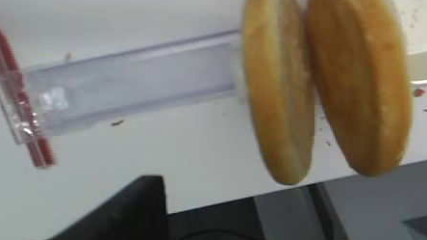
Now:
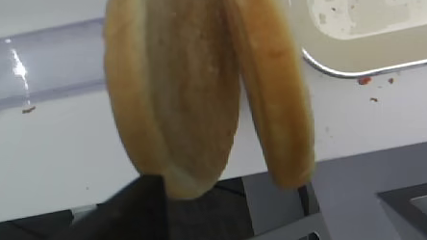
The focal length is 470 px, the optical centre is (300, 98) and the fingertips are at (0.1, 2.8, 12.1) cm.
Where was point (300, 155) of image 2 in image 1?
[402, 137]
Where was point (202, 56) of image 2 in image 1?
[298, 62]
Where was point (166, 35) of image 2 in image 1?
[284, 37]
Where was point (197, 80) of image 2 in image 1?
[297, 80]
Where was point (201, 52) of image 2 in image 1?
[297, 58]
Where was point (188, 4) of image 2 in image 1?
[290, 17]
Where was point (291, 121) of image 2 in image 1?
[400, 104]
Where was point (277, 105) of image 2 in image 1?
[388, 89]
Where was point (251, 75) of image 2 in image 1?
[359, 67]
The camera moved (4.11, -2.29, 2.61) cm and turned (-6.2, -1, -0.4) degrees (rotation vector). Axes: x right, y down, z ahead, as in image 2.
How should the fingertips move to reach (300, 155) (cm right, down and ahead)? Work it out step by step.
Same point in image 1: (402, 137)
Lens distortion: small
Without the rotation = (402, 137) rotated by (6.2, 1, 0.4) degrees = (410, 87)
Parallax in x = 410 - 300 = 110 px
Pixels from centre = 410 - 300 = 110 px
Depth = (focal length × move right - pixels from centre × move ahead) / parallax = (470 × 4.11 - 110 × 2.61) / 110 = (1931.7 - 287.1) / 110 = 1644.6 / 110 = 15.0 cm
Right of the camera = (x - centre x) × depth / focal length = (300 - 300) × 15.0 / 470 = 0.0 cm
Down from the camera = (y - centre y) × depth / focal length = (155 - 98) × 15.0 / 470 = 1.8 cm
Offset = (right, down, depth) - fingertips = (0.0, 1.8, 15.0) - (0.1, 2.8, 12.1) = (-0.1, -1.0, 2.9) cm
Between the fingers? no
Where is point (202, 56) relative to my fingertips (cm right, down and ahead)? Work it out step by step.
Same point in image 1: (298, 62)
Lens distortion: small
Without the rotation = (298, 62) rotated by (6.2, 1, 0.4) degrees = (307, 10)
Parallax in x = 307 - 202 = 105 px
Pixels from centre = 307 - 300 = 7 px
Depth = (focal length × move right - pixels from centre × move ahead) / parallax = (470 × 4.11 - 7 × 2.61) / 105 = (1931.7 - 18.27) / 105 = 1913.43 / 105 = 18.2 cm
Right of the camera = (x - centre x) × depth / focal length = (202 - 300) × 18.2 / 470 = -3.8 cm
Down from the camera = (y - centre y) × depth / focal length = (56 - 98) × 18.2 / 470 = -1.6 cm
Offset = (right, down, depth) - fingertips = (-3.8, -1.6, 18.2) - (0.1, 2.8, 12.1) = (-3.9, -4.4, 6.1) cm
Between the fingers? no
